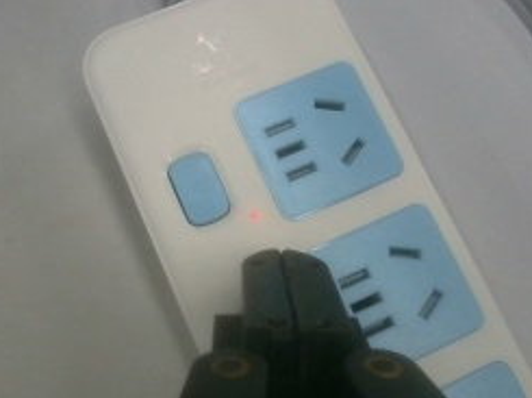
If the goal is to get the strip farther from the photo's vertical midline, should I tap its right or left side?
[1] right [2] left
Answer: 1
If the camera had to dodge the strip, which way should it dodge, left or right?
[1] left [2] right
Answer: 2
